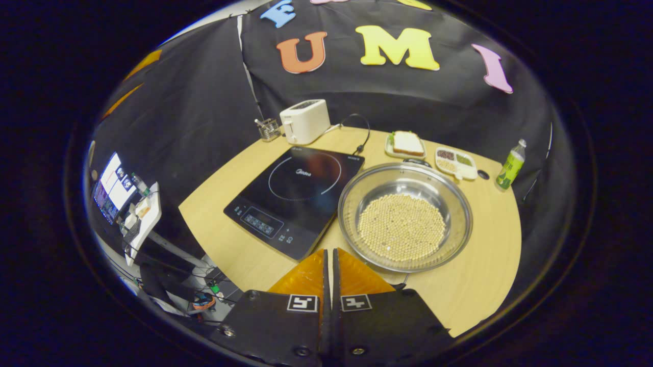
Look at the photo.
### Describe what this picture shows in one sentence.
A wide fisheye view from a gripper shows a light wooden table with a black cooktop, a white toaster, a large metal bowl of small pale beads or beans, some food and a green bottle, in front of a black curtain with colourful letters.

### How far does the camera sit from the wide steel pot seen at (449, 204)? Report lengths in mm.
Roughly 295 mm.

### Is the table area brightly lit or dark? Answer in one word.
Bright

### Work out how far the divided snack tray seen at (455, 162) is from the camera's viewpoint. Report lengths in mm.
Roughly 428 mm.

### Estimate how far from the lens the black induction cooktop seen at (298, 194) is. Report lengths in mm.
Roughly 367 mm.

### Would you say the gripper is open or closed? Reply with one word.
Closed

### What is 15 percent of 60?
It is 9

